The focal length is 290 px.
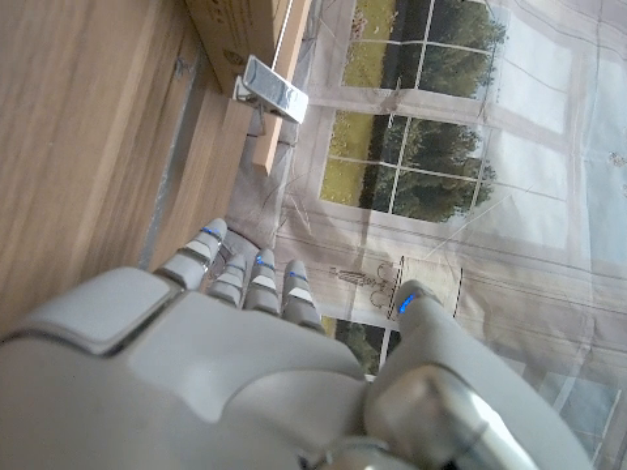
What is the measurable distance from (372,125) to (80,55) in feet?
1.526

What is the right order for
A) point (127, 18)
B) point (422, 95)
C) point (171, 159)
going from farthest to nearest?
1. point (422, 95)
2. point (171, 159)
3. point (127, 18)

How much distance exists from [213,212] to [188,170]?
0.441 ft

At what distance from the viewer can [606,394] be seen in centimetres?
53.1

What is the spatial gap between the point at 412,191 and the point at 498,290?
211 mm

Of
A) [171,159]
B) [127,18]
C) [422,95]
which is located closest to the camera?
[127,18]

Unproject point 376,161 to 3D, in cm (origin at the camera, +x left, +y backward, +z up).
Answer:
(-10.6, -52.2, 11.7)

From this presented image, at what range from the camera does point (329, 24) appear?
0.545 metres

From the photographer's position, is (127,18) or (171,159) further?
(171,159)

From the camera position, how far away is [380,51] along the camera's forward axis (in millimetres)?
529

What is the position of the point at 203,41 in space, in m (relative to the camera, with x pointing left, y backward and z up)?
(0.093, -0.239, 0.150)

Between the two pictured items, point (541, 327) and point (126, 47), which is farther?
point (541, 327)

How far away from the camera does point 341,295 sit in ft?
1.742

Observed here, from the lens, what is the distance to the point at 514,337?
0.533m

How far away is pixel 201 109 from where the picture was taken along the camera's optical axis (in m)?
0.272

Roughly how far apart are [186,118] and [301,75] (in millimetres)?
355

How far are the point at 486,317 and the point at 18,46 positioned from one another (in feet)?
2.056

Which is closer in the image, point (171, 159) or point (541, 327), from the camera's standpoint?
point (171, 159)

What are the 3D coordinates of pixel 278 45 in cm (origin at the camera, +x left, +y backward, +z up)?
(2.8, -22.8, 13.6)

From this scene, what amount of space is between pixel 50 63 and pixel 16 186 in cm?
4.7

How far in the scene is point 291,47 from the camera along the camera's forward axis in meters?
0.231

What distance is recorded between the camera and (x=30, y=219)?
111 millimetres

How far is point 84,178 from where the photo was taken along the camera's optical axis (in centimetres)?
13.7
